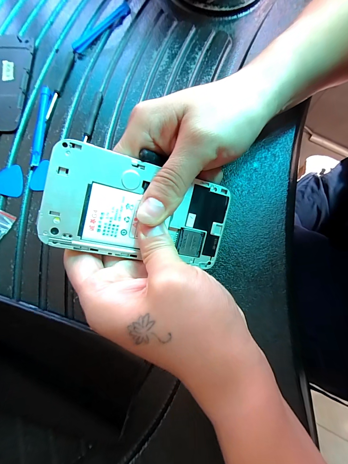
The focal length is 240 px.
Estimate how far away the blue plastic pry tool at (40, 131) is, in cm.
22.8
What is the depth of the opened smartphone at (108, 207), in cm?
15.2
